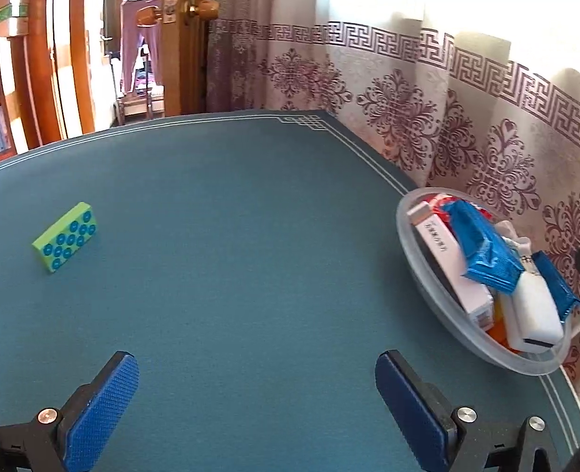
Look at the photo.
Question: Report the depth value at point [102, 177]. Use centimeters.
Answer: Approximately 28.6 centimeters

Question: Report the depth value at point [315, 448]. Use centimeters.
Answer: Approximately 12.3 centimeters

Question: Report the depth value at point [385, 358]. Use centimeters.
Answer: Approximately 9.7 centimeters

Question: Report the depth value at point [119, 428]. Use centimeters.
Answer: Approximately 11.0 centimeters

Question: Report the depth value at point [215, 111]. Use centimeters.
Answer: Approximately 85.1 centimeters

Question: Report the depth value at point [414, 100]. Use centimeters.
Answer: Approximately 32.3 centimeters

